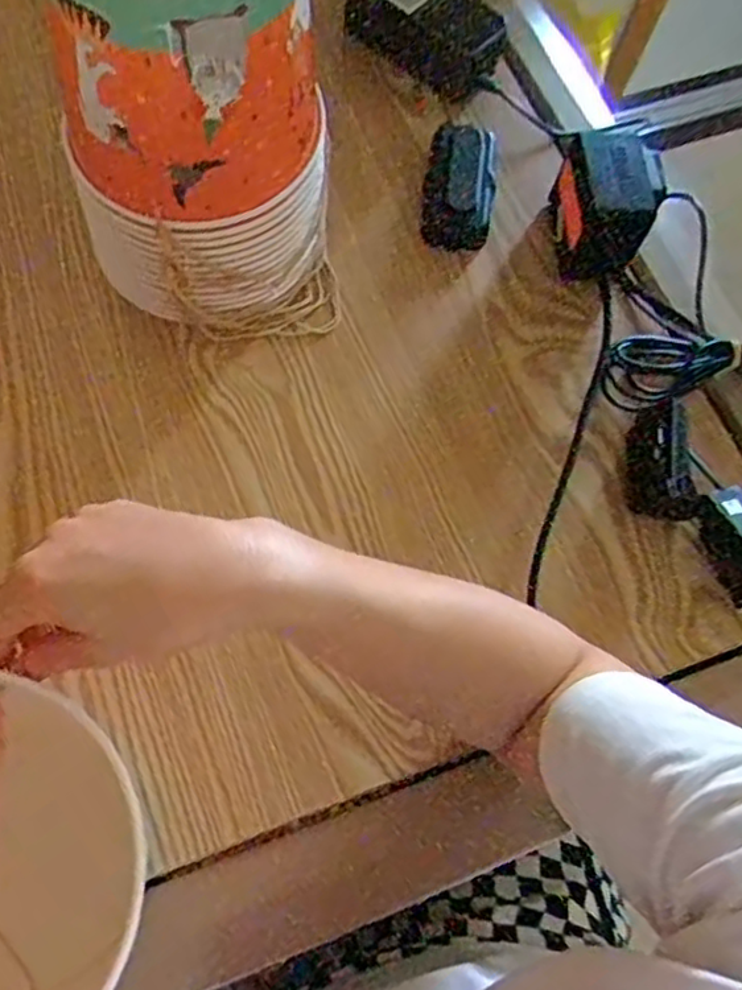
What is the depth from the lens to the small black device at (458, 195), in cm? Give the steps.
Edge pixels: (470, 124), (448, 252)
Actual size across the view ≈ 10.1 cm
Size in the image = √((470 - 448)² + (252 - 124)²) = 130 px
Focal length ≈ 800 px
Distance from the camera = focal length · actual size / size in the image = 800 · 10.1 / 130 = 62.2 cm
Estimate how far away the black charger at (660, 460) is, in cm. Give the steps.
Edge pixels: (659, 402), (677, 521)
Actual size across the view ≈ 7.8 cm
Size in the image = √((677 - 659)² + (521 - 402)²) = 120 px
Distance from the camera = focal length · actual size / size in the image = 800 · 7.8 / 120 = 52.0 cm
